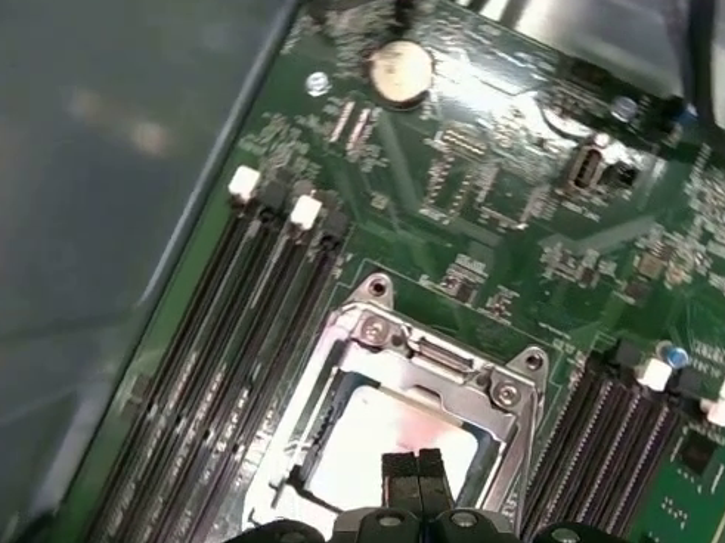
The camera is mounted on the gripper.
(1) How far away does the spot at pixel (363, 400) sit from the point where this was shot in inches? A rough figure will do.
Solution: 7 inches
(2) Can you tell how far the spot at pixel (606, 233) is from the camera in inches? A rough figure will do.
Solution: 7 inches
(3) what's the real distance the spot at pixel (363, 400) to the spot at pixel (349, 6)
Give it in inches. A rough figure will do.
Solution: 5 inches
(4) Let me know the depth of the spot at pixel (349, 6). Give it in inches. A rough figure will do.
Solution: 7 inches
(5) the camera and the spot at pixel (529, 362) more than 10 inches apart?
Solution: No
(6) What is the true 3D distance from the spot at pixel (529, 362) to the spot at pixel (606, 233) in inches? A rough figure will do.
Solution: 2 inches
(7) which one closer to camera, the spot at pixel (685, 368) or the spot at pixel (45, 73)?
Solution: The spot at pixel (45, 73)
